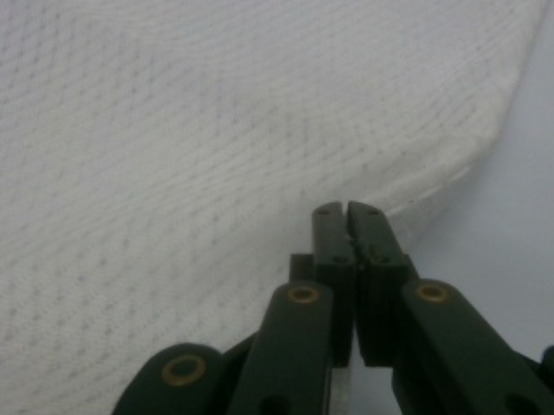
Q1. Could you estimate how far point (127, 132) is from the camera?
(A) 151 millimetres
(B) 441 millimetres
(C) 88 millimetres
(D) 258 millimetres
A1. (A)

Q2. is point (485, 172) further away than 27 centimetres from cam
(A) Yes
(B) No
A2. (B)

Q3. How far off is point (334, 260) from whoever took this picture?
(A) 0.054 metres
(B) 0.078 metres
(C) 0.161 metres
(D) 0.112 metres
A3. (B)

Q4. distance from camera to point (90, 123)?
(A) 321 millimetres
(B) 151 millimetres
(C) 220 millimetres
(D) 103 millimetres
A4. (B)

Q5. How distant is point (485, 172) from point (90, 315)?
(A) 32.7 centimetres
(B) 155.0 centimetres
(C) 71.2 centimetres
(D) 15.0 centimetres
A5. (D)

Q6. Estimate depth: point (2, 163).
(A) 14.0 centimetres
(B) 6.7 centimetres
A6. (A)

